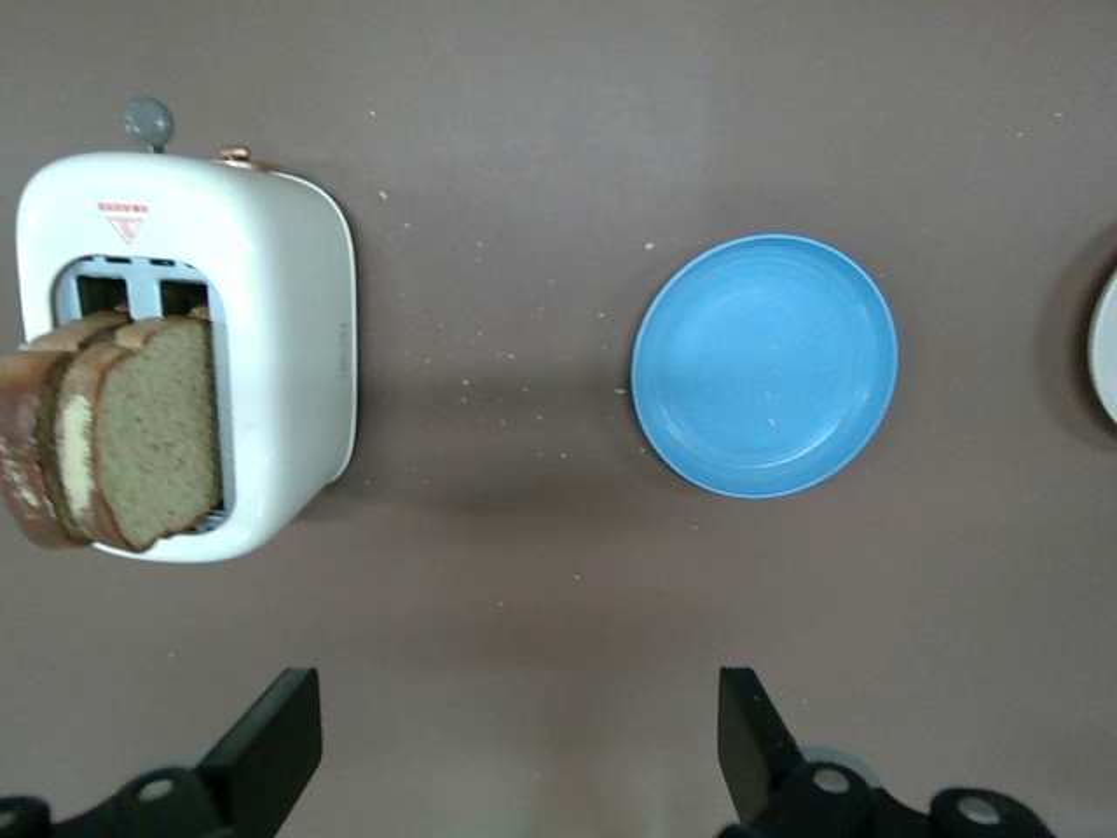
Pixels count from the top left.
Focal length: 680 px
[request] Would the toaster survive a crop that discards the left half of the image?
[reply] no
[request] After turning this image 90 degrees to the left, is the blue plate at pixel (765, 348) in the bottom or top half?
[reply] top
